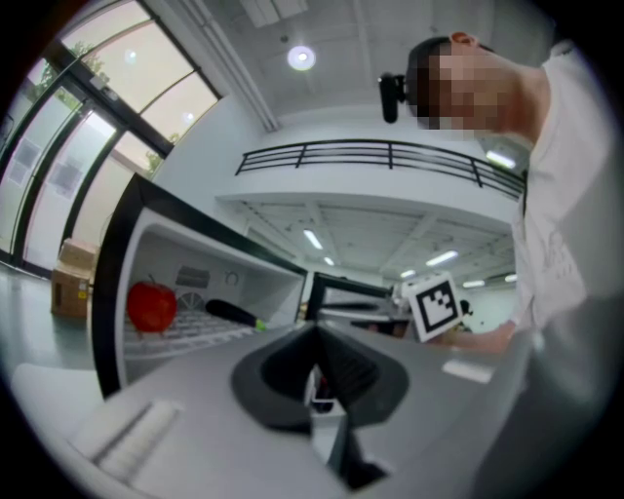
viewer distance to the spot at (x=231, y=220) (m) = 3.09
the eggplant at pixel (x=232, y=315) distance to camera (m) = 0.31
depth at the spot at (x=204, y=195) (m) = 2.34
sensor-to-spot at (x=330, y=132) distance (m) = 2.62
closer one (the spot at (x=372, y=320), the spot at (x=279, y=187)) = spot at (x=372, y=320)
